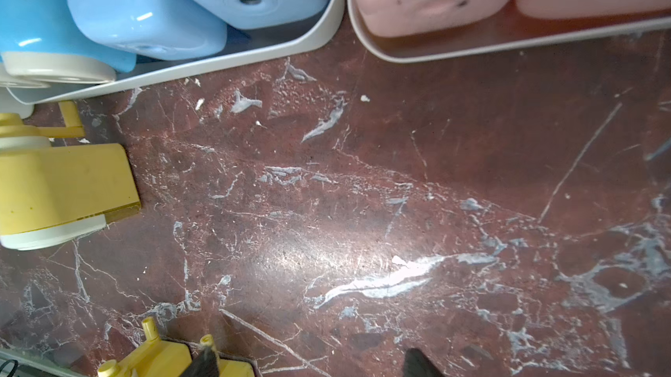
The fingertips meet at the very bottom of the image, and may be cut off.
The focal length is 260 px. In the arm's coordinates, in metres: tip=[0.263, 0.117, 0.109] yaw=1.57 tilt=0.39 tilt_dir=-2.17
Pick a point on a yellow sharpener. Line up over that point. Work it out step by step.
Yellow sharpener: pixel (55, 193)
Where the gripper would land: (356, 252)
Offset right in the picture ~ -0.205 m
Offset up in the picture ~ 0.037 m
Picture right, in the arm's axes = (cos(yaw), sin(yaw)) = (cos(1.57), sin(1.57)) = (0.001, 1.000)
Picture up, in the arm's axes = (-sin(yaw), cos(yaw)) = (-1.000, 0.001)
Move = offset right * picture right + offset up * picture up = -0.205 * (0.001, 1.000) + 0.037 * (-1.000, 0.001) = (-0.037, -0.205) m
Target = tip + move = (0.263, 0.117) + (-0.037, -0.205) = (0.226, -0.088) m
Length of the move = sqrt((-0.037)**2 + (-0.205)**2) = 0.208 m
Lined up already (within 0.02 m)? 0.208 >= 0.02, so no
